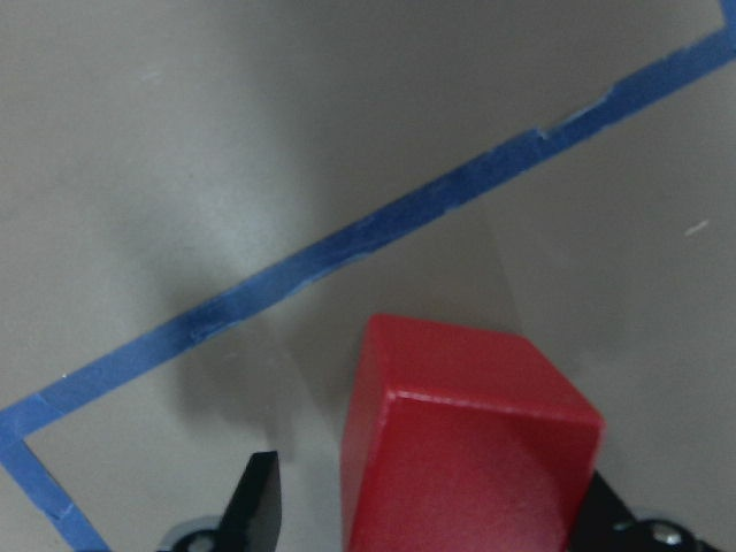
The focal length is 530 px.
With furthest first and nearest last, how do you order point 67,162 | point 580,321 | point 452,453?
point 580,321, point 67,162, point 452,453

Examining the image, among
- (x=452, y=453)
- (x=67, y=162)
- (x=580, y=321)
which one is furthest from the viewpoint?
(x=580, y=321)

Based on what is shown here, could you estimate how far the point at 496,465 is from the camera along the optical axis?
0.379 ft

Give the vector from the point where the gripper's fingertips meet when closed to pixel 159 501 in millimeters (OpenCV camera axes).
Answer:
(-77, 11, 3)

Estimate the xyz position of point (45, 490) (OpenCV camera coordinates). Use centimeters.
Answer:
(-9.8, 6.4, 15.9)

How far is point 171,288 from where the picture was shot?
0.147m

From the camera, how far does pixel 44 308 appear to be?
14.6 centimetres

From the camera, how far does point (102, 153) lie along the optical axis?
0.137 meters

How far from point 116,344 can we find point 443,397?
0.095 metres

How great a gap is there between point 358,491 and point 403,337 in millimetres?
39

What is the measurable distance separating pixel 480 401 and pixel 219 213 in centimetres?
8.3

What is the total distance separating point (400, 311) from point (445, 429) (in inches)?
1.89

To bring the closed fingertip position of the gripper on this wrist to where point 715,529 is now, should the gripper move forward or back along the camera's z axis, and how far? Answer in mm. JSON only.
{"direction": "forward", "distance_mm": 24}

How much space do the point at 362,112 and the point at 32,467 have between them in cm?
14.1

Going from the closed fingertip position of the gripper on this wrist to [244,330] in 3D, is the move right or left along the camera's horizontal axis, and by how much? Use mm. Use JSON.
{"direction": "left", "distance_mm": 49}

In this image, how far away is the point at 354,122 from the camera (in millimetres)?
141

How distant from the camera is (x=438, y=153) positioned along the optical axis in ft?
0.474

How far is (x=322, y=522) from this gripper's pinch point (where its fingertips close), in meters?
0.036

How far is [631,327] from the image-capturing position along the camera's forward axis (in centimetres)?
16.2

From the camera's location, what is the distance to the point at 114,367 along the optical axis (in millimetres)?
151

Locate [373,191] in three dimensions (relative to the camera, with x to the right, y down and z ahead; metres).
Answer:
(0.001, -0.024, 0.145)

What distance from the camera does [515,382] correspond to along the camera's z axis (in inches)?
4.91

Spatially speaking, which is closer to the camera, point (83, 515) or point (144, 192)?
point (144, 192)

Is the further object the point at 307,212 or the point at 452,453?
the point at 307,212

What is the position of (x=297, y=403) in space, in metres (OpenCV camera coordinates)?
(-0.022, 0.037, 0.159)

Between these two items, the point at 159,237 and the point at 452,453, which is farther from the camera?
the point at 159,237

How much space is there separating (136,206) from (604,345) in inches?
5.55
